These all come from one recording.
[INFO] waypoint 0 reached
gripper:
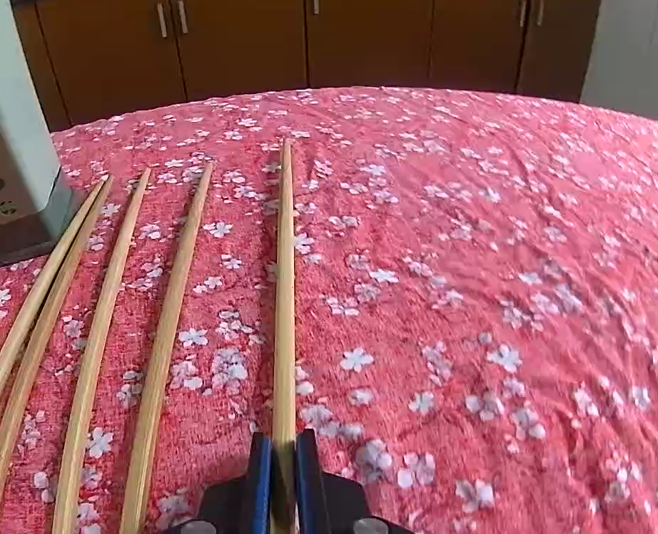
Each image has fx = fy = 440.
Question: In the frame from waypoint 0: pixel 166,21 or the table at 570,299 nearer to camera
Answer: table at 570,299

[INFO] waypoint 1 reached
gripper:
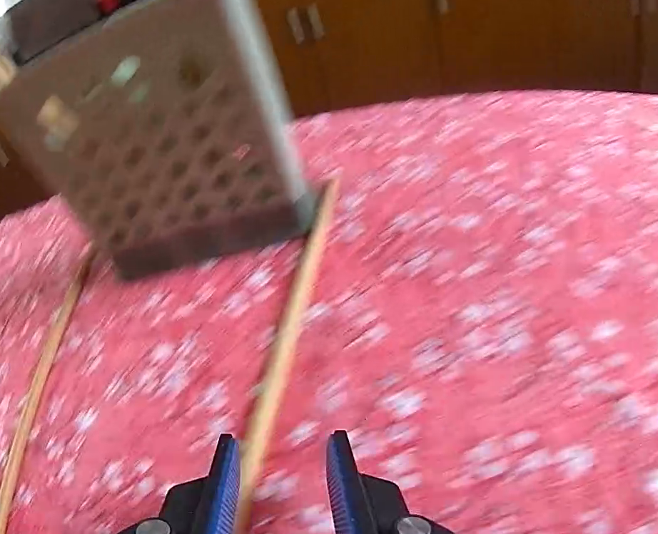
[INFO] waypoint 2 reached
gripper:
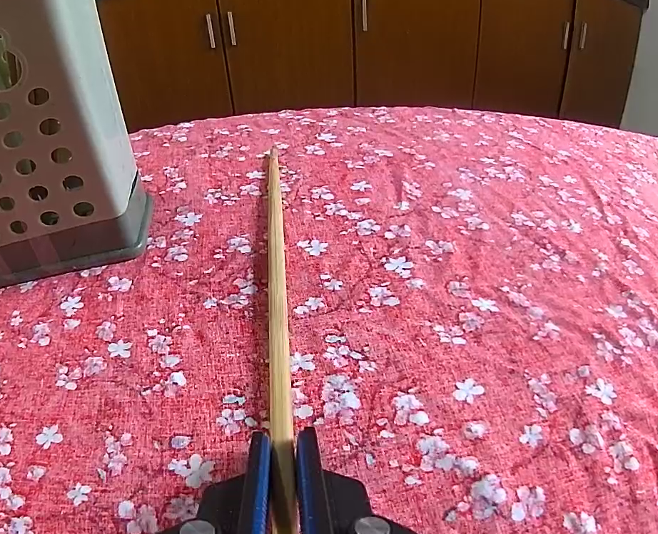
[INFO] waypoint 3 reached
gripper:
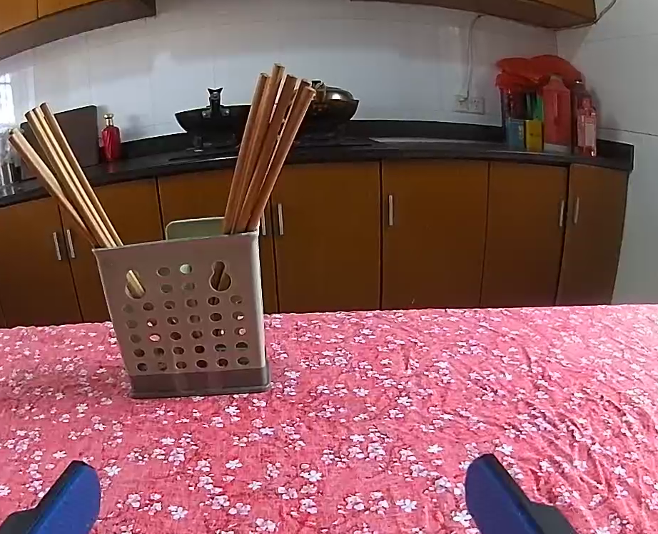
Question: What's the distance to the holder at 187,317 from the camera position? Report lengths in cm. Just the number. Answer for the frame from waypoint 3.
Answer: 34.6

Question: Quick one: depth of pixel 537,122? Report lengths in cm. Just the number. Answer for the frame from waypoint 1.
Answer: 29.6

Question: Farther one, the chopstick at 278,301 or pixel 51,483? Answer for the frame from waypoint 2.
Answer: chopstick at 278,301

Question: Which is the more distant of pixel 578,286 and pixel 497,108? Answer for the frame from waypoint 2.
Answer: pixel 497,108

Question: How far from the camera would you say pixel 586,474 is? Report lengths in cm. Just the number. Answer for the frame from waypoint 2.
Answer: 11.6

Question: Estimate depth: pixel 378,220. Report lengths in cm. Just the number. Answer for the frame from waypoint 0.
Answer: 21.0

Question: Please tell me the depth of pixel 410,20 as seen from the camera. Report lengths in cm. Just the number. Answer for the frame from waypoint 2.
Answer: 119.8

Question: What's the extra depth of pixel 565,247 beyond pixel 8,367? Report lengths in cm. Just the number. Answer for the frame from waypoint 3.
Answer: 128.6

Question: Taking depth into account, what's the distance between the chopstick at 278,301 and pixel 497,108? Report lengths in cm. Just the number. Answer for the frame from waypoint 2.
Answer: 155.1

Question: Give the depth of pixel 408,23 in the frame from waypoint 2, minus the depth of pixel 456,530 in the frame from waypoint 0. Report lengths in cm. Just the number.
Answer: 109.6

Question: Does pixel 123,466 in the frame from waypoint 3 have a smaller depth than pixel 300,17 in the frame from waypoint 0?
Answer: Yes.

